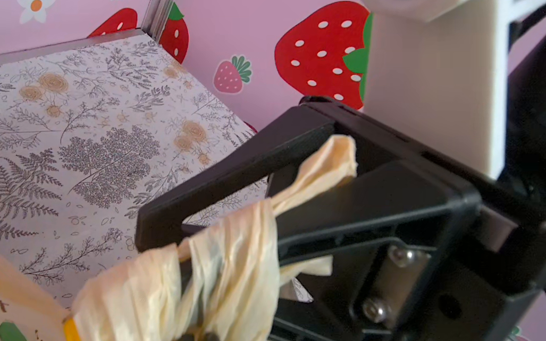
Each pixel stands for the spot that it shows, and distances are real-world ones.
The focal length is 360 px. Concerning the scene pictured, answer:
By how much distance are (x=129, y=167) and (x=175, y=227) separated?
36.4 centimetres

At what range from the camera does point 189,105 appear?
0.597m

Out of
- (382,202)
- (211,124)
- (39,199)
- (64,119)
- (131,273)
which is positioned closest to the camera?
(131,273)

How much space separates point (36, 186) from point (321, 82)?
475 millimetres

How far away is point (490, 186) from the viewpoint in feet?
0.408

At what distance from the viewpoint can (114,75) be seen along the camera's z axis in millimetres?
536

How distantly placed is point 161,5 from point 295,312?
2.306 feet

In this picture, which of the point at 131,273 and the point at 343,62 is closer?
the point at 131,273

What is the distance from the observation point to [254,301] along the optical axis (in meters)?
0.091

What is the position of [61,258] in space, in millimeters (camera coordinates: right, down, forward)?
(-210, 83, 325)

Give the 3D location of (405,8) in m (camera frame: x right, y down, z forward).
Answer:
(0.037, -0.044, 0.111)

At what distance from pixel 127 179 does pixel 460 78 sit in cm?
39.4

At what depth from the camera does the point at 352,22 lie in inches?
23.15

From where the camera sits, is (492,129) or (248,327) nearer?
(248,327)

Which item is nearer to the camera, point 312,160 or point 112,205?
point 312,160

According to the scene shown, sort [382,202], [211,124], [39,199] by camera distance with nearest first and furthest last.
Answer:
[382,202] → [39,199] → [211,124]

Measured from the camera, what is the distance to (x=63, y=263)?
1.060 ft

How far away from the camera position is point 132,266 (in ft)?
0.277

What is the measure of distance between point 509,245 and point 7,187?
40.5cm

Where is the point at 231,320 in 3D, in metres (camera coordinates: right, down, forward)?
(-0.011, 0.034, 0.089)

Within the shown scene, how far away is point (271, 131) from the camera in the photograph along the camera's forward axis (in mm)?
136

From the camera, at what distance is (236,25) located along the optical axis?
662mm
